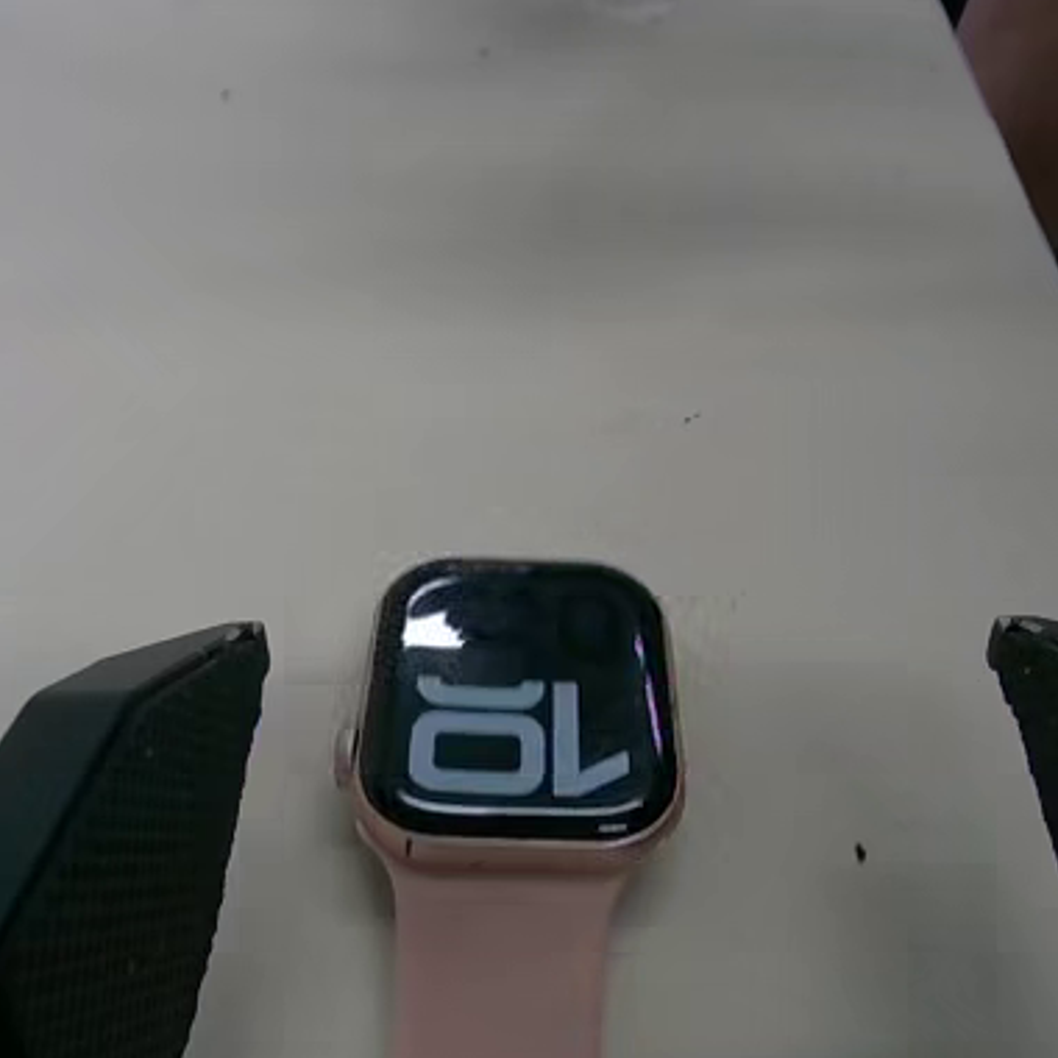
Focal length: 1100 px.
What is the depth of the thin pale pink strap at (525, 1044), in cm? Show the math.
Real size ≈ 2.1 cm
Endpoints: (394, 1041), (600, 1046)
Apparent size = √((600 - 394)² + (1046 - 1041)²) = 206 px
Distance = focal length × real size / apparent size = 1100 × 2.1 / 206 = 11.2 cm
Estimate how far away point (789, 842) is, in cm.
12.1
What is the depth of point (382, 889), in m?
0.12
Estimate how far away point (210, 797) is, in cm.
8.7
